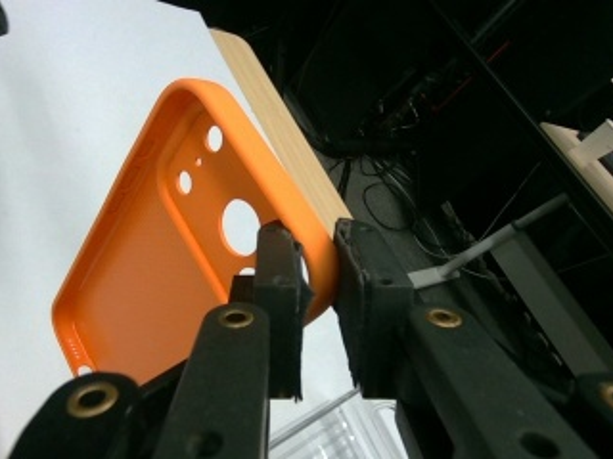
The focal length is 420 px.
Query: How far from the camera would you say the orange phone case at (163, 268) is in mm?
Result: Depth: 146mm.
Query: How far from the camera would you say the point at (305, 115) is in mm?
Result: I'd say 1840mm.
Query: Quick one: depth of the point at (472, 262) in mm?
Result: Around 1902mm.
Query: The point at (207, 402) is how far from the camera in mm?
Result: Looks like 51mm.
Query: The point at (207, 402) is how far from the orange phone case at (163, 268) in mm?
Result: Somewhere around 103mm.
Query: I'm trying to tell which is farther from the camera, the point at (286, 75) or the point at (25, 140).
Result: My answer is the point at (286, 75).
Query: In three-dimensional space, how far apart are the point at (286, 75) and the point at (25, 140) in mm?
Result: About 1506mm.
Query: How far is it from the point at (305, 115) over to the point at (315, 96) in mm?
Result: It comes to 116mm.
